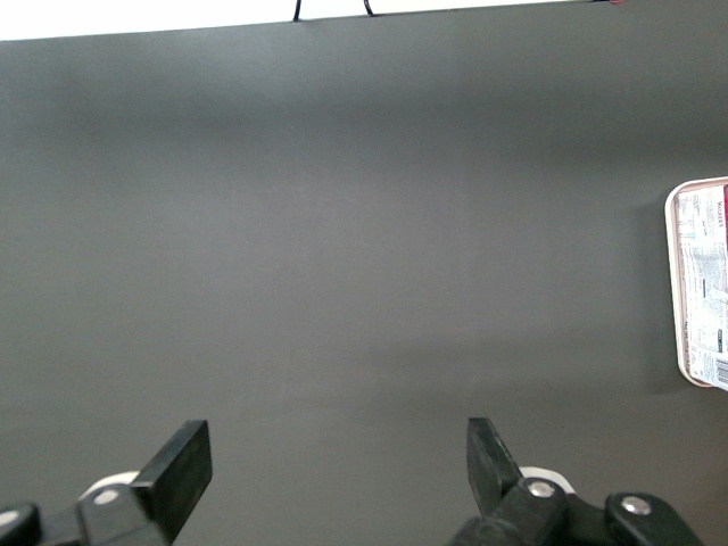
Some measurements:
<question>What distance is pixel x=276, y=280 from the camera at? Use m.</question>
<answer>0.58 m.</answer>
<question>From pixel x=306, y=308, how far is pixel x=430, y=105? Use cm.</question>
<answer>31 cm.</answer>
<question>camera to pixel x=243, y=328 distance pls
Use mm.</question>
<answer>579 mm.</answer>
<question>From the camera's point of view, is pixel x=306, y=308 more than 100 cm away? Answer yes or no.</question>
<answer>No.</answer>
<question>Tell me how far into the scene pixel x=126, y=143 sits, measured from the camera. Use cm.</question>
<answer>57 cm.</answer>
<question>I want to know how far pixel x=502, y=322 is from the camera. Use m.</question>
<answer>0.57 m.</answer>
